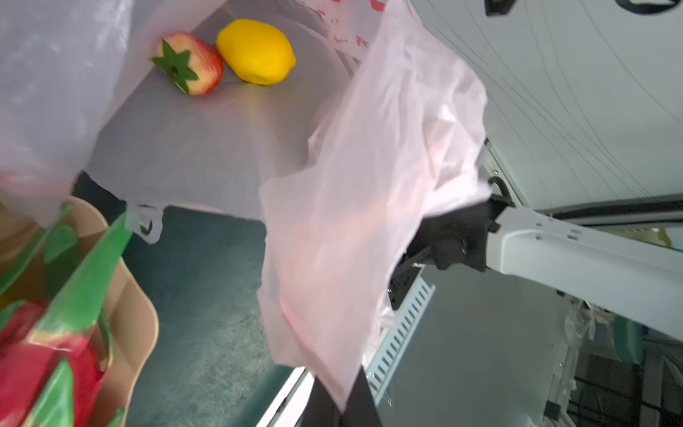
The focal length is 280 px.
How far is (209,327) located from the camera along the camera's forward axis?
295 mm

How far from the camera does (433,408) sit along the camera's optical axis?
429mm

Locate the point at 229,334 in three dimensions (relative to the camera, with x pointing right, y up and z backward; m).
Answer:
(-0.122, -0.123, -0.304)

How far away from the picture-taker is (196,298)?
291 millimetres

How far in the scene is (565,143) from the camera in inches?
19.75

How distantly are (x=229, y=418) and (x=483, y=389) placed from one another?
418mm

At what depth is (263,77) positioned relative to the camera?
1.054ft

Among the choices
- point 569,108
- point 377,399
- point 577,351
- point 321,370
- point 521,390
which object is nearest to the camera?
point 321,370

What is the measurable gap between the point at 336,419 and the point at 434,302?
0.423 metres

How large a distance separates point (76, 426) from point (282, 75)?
0.331m

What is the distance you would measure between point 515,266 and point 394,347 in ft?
0.669

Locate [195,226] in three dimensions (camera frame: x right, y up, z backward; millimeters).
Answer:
(-157, -12, -297)

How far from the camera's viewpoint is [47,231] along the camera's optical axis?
0.618 feet

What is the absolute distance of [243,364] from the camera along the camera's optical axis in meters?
0.307

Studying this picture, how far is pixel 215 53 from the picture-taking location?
30.3cm

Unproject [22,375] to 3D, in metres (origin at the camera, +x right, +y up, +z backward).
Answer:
(-0.181, -0.086, -0.158)

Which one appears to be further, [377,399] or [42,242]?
[377,399]

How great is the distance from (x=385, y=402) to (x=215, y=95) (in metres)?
0.430

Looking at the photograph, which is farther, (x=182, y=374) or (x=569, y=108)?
(x=569, y=108)

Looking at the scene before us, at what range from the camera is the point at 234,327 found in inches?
12.08

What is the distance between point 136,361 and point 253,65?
0.286 m

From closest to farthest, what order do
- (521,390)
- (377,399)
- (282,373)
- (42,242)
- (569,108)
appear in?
(42,242) → (282,373) → (377,399) → (569,108) → (521,390)
